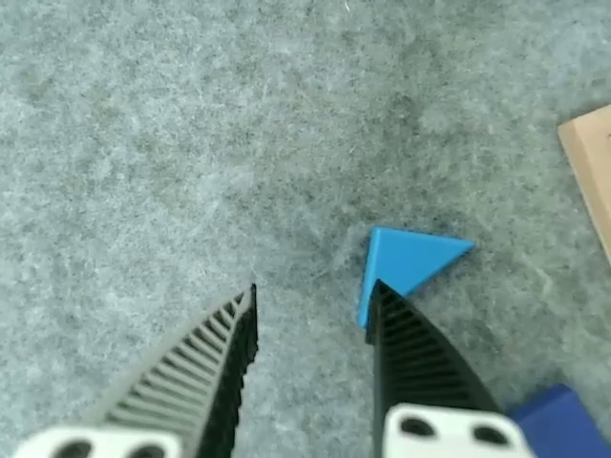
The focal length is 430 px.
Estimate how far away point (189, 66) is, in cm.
15.8
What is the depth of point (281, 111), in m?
0.156
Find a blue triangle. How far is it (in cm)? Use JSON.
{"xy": [404, 258], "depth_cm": 14.4}
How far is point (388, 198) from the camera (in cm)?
15.3
